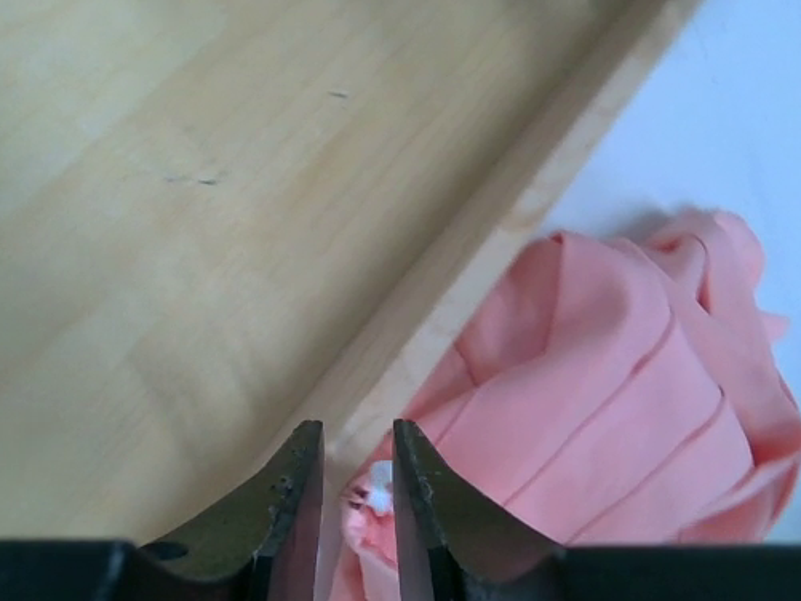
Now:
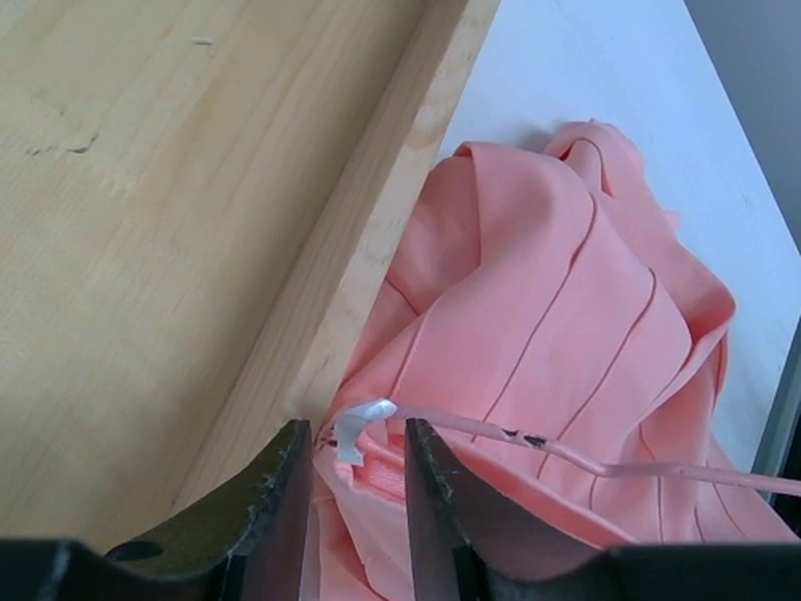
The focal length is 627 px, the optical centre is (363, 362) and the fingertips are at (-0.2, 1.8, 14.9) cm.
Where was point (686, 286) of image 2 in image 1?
[760, 411]
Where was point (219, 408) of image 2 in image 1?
[277, 430]
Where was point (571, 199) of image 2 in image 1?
[648, 309]
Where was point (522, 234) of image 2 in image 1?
[589, 333]
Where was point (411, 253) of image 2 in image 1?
[483, 326]
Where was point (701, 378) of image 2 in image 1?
[760, 499]
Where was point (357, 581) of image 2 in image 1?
out of view
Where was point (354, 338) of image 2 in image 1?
[404, 401]
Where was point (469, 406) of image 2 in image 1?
[499, 482]
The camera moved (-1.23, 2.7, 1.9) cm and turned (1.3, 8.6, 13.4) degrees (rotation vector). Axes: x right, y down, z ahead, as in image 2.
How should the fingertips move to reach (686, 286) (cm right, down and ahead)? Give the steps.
In image 1: (760, 411)
Lens distortion: small
Without the rotation = (760, 411) rotated by (-1.3, -8.6, -13.4) degrees = (642, 345)
Parallax in y = 345 - 286 = 59 px
Pixels from centre = 345 - 362 = -17 px
Depth = (focal length * move down - pixels from centre * move ahead) / parallax = (627 * 2.7 - (-17) * 1.9) / 59 = (1692.9 - (-32.3)) / 59 = 1725.2 / 59 = 29.2 cm
Right of the camera ≈ 15.2 cm
Down from the camera ≈ -3.6 cm
Offset = (right, down, depth) - fingertips = (15.2, -3.6, 29.2) - (-0.2, 1.8, 14.9) = (15.4, -5.4, 14.3) cm
Between the fingers? no
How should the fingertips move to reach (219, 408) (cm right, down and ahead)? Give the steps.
In image 1: (277, 430)
Lens distortion: small
Without the rotation = (277, 430) rotated by (-1.3, -8.6, -13.4) degrees = (200, 477)
Parallax in y = 477 - 408 = 69 px
Pixels from centre = 477 - 362 = 115 px
Depth = (focal length * move down - pixels from centre * move ahead) / parallax = (627 * 2.7 - 115 * 1.9) / 69 = (1692.9 - 218.5) / 69 = 1474.4 / 69 = 21.4 cm
Right of the camera = (x - centre x) * depth / focal length = (219 - 363) * 21.4 / 627 = -4.9 cm
Down from the camera = (y - centre y) * depth / focal length = (408 - 362) * 21.4 / 627 = 1.6 cm
Offset = (right, down, depth) - fingertips = (-4.9, 1.6, 21.4) - (-0.2, 1.8, 14.9) = (-4.7, -0.2, 6.5) cm
Between the fingers? no
